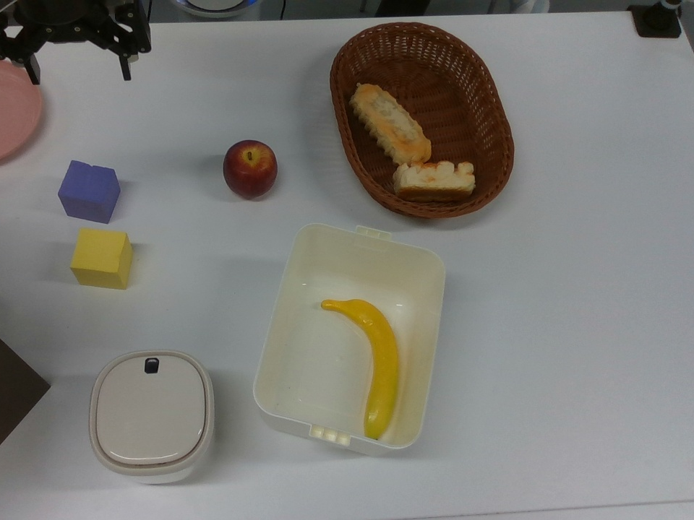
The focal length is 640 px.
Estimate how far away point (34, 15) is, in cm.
54.6
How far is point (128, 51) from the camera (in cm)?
63.3
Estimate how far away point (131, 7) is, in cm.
58.5
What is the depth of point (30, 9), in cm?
54.0
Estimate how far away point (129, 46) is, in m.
0.635
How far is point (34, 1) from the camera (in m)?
0.530
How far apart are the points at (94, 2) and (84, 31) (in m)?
0.034
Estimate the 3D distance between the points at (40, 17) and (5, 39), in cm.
9.8
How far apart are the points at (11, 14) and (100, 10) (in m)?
0.081
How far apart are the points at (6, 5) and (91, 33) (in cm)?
7.6
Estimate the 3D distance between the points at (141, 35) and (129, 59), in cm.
4.5
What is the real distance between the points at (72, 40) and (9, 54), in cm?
6.9
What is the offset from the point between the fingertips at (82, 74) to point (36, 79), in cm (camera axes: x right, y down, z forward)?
-4.2, 1.0, -1.5
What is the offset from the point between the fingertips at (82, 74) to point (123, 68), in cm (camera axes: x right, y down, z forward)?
4.8, -0.1, -1.9
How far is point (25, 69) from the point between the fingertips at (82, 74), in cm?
5.6
